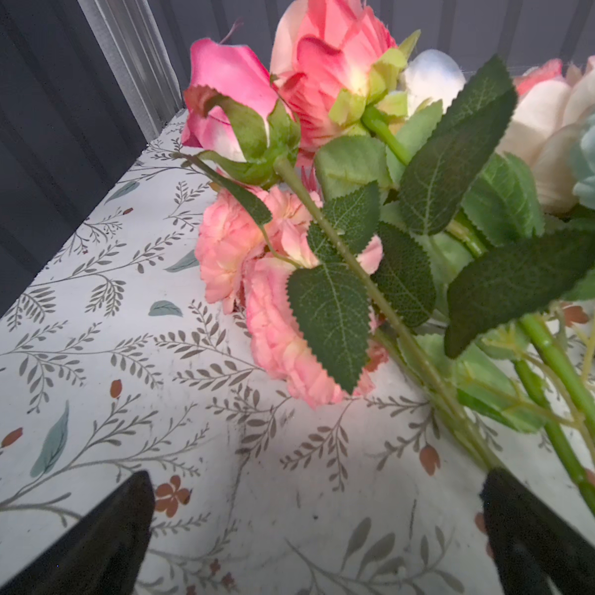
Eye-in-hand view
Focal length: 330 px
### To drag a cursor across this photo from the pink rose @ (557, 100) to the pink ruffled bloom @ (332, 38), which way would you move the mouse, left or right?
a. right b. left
b

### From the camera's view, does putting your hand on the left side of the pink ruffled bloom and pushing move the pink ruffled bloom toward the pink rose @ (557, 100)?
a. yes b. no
a

